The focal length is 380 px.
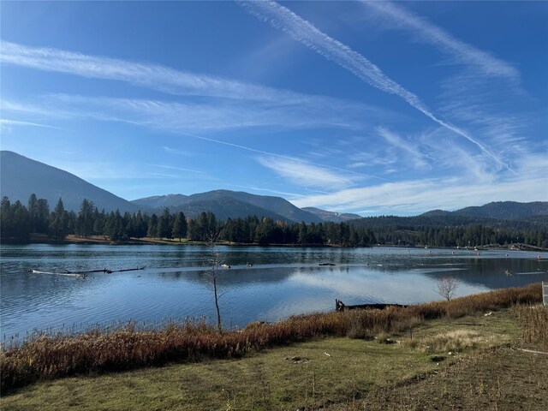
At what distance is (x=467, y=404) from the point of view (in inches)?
340

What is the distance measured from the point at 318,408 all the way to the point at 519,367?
7.17 m

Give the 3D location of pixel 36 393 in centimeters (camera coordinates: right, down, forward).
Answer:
(-596, 472, 945)

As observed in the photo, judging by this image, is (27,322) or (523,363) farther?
(27,322)

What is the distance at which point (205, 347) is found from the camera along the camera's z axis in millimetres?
14180

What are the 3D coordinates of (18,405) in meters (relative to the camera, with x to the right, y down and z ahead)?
(-5.83, 4.56, 8.59)

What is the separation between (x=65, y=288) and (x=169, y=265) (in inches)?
1222

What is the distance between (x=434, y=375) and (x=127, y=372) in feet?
30.1

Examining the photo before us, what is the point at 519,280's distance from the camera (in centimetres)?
6531

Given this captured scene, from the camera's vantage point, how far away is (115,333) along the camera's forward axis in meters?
15.4

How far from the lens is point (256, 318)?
100 feet

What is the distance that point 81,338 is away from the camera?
571 inches

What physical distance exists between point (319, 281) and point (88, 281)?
3314 centimetres

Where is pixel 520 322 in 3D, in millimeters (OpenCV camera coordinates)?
(13797, 6551, 21094)

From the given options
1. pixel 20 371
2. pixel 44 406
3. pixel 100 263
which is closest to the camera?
pixel 44 406

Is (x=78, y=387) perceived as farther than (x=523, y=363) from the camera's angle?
No

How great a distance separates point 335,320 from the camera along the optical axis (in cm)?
2028

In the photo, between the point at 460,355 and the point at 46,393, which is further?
the point at 460,355

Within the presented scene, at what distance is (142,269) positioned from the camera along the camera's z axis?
66625mm

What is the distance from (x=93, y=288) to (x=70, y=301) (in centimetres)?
856

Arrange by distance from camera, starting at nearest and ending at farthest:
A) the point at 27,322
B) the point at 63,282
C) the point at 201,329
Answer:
the point at 201,329 → the point at 27,322 → the point at 63,282

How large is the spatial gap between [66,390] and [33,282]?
139 ft

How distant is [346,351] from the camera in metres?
14.8
